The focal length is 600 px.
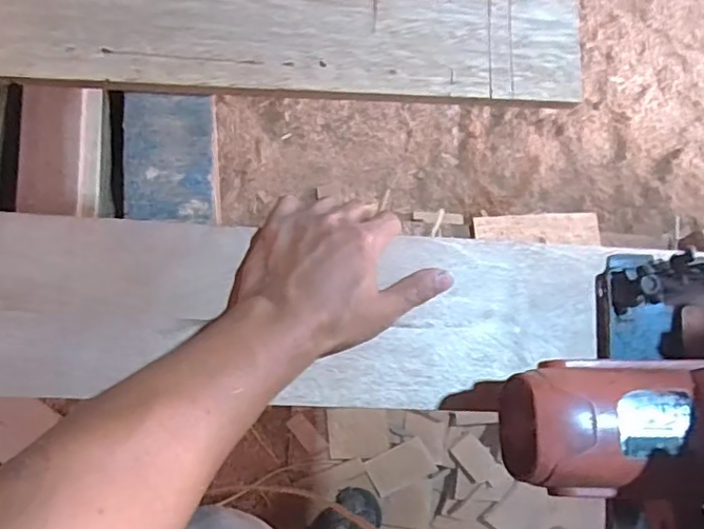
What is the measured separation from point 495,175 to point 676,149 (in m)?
0.422

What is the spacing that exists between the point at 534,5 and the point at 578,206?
2.697 ft

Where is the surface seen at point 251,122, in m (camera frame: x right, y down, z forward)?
(-0.217, -0.291, 1.291)

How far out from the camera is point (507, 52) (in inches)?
22.98

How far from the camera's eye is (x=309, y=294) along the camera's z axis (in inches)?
16.12

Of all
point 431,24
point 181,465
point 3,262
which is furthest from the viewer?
point 431,24

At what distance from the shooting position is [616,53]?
1.459m

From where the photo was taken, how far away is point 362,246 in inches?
16.80

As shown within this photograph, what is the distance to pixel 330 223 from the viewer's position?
43.2 cm

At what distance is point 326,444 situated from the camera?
119.5 centimetres

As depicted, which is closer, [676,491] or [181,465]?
[181,465]

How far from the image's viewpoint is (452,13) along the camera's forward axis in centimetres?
58.1

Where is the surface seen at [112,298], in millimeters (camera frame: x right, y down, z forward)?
(-176, 26, 424)

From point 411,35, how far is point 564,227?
565mm

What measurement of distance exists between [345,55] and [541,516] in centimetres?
103.1

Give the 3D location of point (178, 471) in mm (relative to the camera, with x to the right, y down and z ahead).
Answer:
(-88, 105, 286)

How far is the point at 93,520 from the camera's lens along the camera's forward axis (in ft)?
0.760

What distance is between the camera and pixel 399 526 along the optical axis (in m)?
1.166

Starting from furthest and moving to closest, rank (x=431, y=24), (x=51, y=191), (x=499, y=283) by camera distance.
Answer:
(x=51, y=191) > (x=431, y=24) > (x=499, y=283)

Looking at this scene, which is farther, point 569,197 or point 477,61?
point 569,197

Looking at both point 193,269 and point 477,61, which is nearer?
point 193,269

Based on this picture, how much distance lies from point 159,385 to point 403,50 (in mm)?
386

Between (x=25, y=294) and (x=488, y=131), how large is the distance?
113.3 cm
